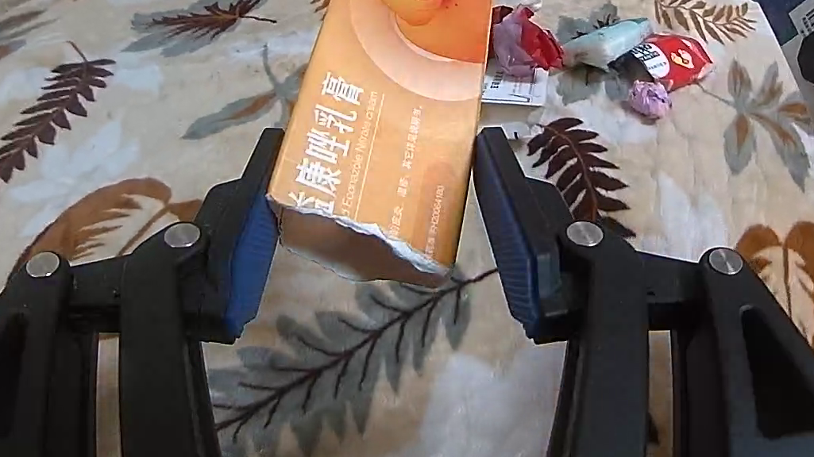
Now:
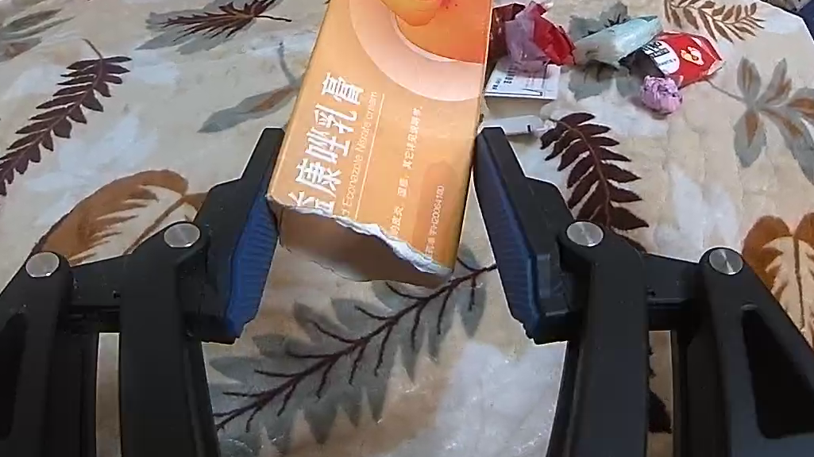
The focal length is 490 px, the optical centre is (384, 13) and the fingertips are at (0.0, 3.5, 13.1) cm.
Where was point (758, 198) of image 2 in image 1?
[747, 207]
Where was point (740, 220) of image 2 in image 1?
[728, 229]
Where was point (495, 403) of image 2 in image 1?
[481, 417]
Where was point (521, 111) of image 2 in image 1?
[508, 117]
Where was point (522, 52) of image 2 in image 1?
[510, 57]
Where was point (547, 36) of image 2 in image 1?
[535, 41]
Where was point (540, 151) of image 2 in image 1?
[527, 158]
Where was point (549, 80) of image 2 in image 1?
[537, 85]
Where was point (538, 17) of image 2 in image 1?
[526, 20]
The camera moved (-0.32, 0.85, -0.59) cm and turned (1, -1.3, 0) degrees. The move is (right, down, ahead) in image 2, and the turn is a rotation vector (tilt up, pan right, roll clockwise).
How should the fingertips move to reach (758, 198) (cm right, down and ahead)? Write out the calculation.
Same point in image 1: (747, 207)
Lens distortion: too large to triangulate
Estimated depth ≈ 22.6 cm
Right of the camera ≈ 23.8 cm
Down from the camera ≈ 11.8 cm
Offset = (right, down, depth) - fingertips = (23.8, 11.8, 22.6) - (0.0, 3.5, 13.1) = (23.8, 8.3, 9.5) cm
Would the fingertips close on that exact spot? no
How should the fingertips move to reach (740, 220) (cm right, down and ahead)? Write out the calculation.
Same point in image 1: (728, 229)
Lens distortion: too large to triangulate
Estimated depth ≈ 21.5 cm
Right of the camera ≈ 21.3 cm
Down from the camera ≈ 12.4 cm
Offset = (right, down, depth) - fingertips = (21.3, 12.4, 21.5) - (0.0, 3.5, 13.1) = (21.3, 8.9, 8.4) cm
Would the fingertips close on that exact spot? no
